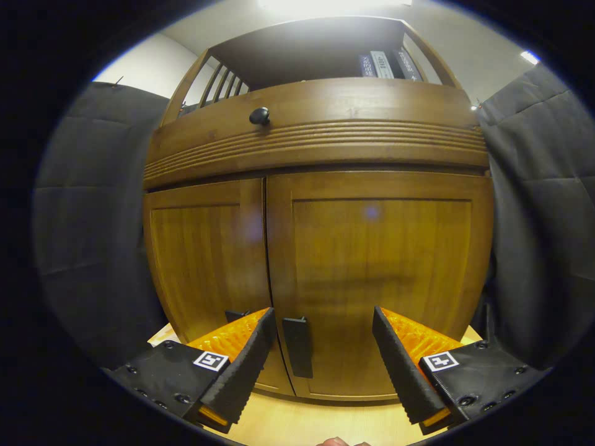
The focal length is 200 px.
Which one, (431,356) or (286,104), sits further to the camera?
(286,104)

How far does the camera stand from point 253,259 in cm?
23.6

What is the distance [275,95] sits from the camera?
8.54 inches

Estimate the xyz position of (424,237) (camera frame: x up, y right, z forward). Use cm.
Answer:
(-1.7, 13.1, 17.4)

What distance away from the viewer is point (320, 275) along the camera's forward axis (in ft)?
0.697

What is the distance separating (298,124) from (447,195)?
19.2cm

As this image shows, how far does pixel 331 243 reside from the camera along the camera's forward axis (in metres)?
0.204

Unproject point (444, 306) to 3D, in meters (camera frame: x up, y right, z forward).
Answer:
(-0.117, 0.174, 0.170)

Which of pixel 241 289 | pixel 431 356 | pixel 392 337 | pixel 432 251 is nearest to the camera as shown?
pixel 431 356

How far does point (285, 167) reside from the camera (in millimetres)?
222

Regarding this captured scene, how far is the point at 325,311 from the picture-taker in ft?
0.709

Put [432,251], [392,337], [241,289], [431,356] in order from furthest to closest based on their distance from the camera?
1. [241,289]
2. [432,251]
3. [392,337]
4. [431,356]

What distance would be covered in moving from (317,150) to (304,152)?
0.55 inches

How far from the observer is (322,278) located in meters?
0.212

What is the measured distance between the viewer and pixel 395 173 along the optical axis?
0.177 m

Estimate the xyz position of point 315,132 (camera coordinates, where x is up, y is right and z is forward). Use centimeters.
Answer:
(11.8, 1.7, 20.4)

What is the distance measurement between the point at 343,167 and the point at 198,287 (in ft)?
0.952

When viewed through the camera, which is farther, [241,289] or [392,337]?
[241,289]

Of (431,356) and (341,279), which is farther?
(341,279)

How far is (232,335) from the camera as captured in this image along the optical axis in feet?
0.333

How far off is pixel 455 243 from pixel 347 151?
6.51 inches

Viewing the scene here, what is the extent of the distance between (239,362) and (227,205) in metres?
0.204

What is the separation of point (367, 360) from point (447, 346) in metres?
0.213
